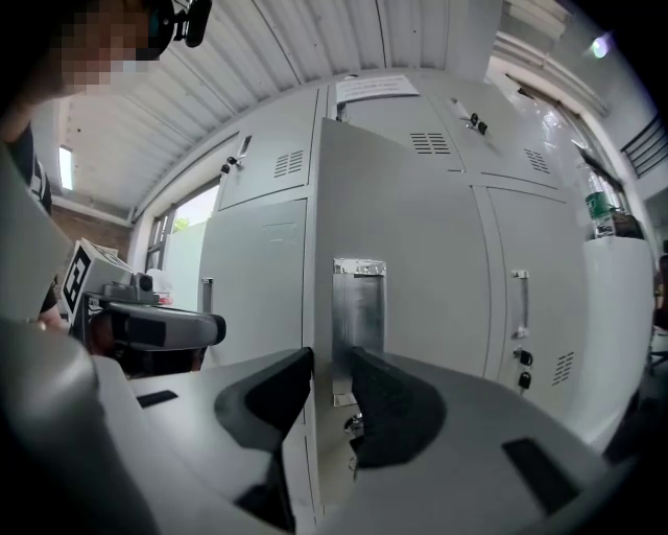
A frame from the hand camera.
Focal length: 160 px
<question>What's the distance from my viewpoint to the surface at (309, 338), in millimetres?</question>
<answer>Approx. 236 millimetres</answer>
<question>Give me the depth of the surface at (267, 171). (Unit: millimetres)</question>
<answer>Approx. 312 millimetres</answer>
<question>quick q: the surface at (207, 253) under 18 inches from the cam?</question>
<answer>Yes</answer>
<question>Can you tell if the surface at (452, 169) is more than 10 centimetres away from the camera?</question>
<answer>Yes</answer>
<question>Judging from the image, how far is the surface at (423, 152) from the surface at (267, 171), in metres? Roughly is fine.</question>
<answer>Approx. 0.33 metres</answer>
